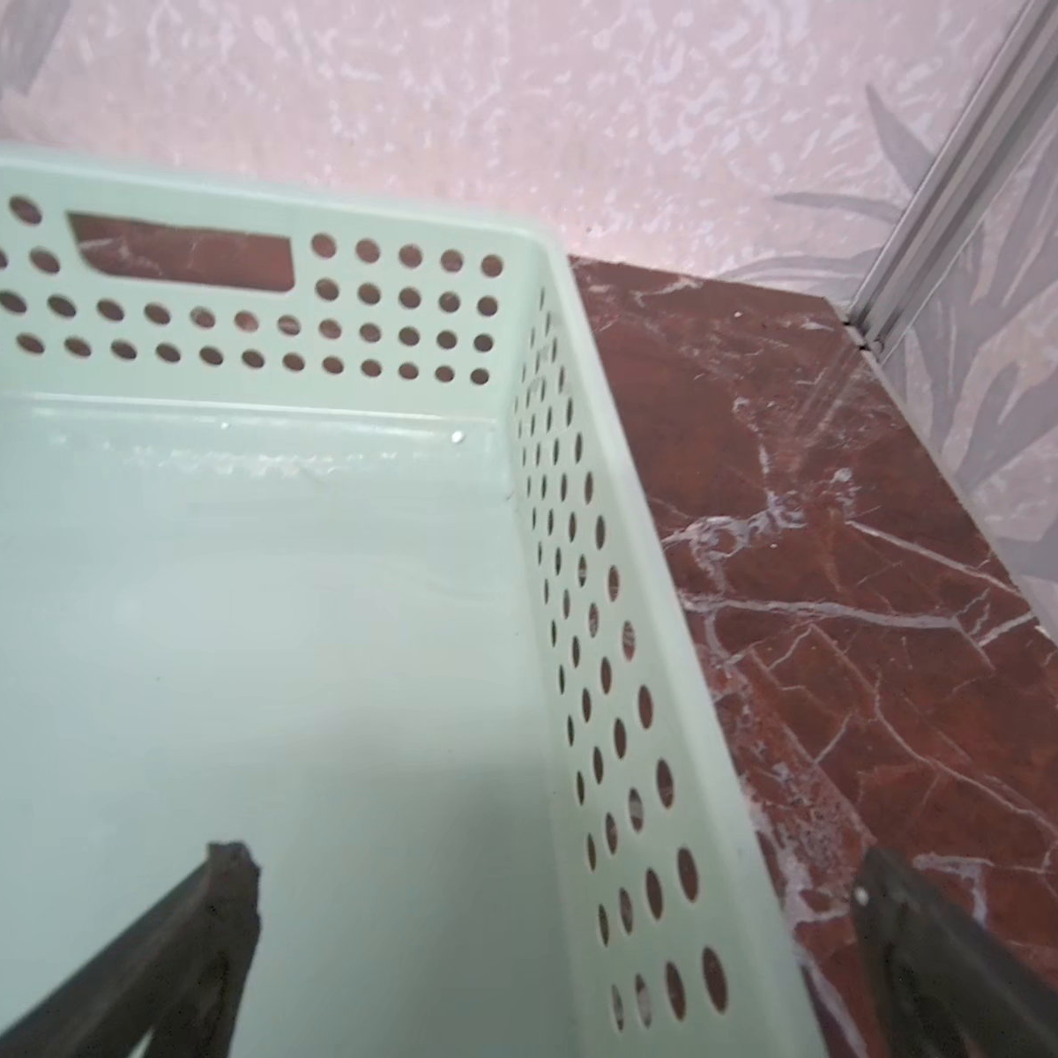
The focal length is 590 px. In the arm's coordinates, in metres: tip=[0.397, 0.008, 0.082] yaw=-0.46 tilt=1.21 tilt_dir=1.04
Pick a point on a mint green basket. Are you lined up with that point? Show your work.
Mint green basket: at (176, 567)
Spot straight below the gripper: (505, 955)
Gap right in the picture ≈ -0.113 m
Gap up in the picture ≈ 0.095 m
Picture right, in the arm's axes = (cos(yaw), sin(yaw)) = (cos(-0.46), sin(-0.46)) = (0.896, -0.444)
Picture up, in the arm's axes = (-sin(yaw), cos(yaw)) = (0.444, 0.896)
Move = gap right × picture right + gap up × picture up = -0.113 × (0.896, -0.444) + 0.095 × (0.444, 0.896) = (-0.059, 0.135) m
Goal = tip + move = (0.397, 0.008) + (-0.059, 0.135) = (0.338, 0.143) m
Length of the move = √((-0.059)² + 0.135²) = 0.147 m
Lined up (within 0.02 m)? 0.147 ≥ 0.02, so no
